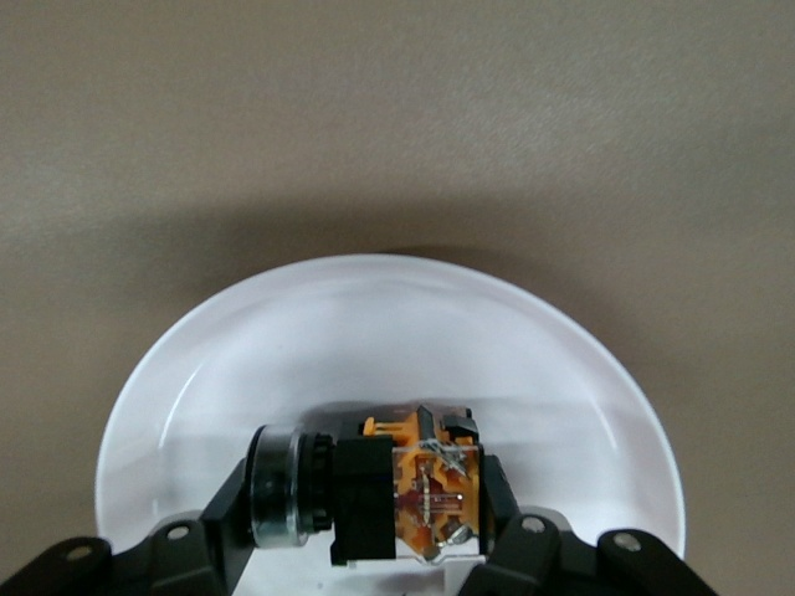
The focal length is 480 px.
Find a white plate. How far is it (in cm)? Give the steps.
Position in the image: (307, 340)
Edges: (119, 402), (649, 405)
Span in the image = √((649 - 119)² + (405 - 402)²) = 530 px
Actual span ≈ 15.8 cm
Depth = focal length · actual span / span in the image = 480 · 15.8 / 530 = 14.3 cm
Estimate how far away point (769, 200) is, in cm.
13.8
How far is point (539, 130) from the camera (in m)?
0.14
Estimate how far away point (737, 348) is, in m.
0.15
